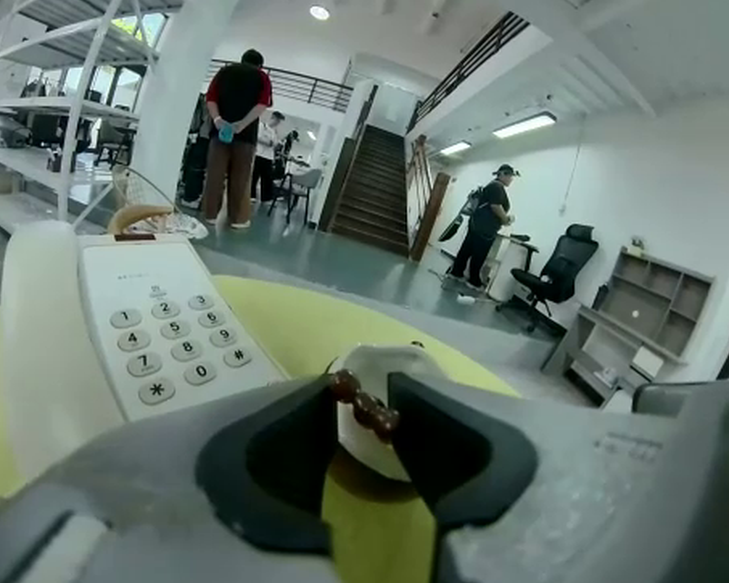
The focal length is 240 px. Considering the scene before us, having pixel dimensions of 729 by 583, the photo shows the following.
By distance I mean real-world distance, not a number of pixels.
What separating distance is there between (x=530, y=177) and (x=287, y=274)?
321.4 centimetres

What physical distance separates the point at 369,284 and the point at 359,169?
9.715ft

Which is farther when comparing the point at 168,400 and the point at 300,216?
the point at 300,216

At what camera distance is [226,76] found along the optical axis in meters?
1.262

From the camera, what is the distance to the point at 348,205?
3350 mm

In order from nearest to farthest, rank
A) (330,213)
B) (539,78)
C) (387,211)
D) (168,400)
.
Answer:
1. (168,400)
2. (539,78)
3. (330,213)
4. (387,211)

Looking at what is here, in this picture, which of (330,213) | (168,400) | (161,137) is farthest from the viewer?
(330,213)

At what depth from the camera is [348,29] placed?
12.556ft

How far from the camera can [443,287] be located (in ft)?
7.538

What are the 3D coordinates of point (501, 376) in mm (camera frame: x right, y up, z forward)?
(975, -631, 1632)

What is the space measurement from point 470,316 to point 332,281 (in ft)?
3.528

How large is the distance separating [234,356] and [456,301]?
208.9cm

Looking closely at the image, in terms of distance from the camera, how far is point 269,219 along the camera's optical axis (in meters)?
2.547

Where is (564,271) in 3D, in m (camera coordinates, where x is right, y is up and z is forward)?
(1.764, 0.115, 1.826)

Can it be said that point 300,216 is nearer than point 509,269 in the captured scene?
No

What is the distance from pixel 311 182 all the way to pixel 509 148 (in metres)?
3.061

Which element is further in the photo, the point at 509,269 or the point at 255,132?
the point at 509,269

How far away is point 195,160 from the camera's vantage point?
1.815m

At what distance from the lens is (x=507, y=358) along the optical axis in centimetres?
177.7

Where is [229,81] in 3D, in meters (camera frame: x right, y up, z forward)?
(-1.050, 1.585, 1.280)

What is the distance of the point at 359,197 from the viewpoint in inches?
138.32

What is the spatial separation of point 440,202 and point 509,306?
148.2 centimetres

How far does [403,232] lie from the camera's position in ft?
11.109
